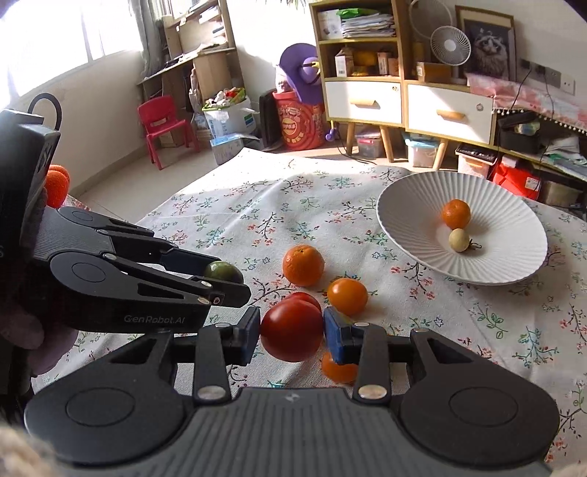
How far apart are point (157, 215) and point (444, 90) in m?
1.06

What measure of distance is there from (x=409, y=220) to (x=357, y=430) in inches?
11.41

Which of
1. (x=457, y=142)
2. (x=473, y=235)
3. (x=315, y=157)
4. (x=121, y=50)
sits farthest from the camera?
(x=121, y=50)

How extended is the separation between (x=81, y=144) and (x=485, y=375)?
261.2 cm

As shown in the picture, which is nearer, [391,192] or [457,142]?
[391,192]

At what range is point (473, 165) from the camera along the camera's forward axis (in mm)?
942

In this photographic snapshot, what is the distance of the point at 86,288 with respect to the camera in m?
0.09

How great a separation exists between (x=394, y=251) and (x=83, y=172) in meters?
2.50

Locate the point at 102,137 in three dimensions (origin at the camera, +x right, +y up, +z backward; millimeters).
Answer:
(-1638, 978, -1807)

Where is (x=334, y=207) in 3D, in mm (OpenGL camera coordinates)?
(61, 60, -379)

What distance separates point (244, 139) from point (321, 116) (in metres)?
0.48

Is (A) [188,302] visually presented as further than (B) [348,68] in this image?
No

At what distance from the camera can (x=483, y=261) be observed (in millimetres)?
239

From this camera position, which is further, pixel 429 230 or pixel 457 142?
pixel 457 142

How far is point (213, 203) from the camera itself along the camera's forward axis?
0.45m

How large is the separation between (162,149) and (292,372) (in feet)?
8.10

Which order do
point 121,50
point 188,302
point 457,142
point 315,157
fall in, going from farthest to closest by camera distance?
1. point 121,50
2. point 315,157
3. point 457,142
4. point 188,302

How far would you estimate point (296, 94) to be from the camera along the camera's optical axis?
4.064 ft

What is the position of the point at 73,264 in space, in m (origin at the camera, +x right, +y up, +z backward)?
(-0.098, -0.007, -0.095)

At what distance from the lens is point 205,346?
0.08 m

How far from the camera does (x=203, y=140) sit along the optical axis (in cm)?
182.0

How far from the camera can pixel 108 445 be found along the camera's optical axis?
33 millimetres

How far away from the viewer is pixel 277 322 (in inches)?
5.00
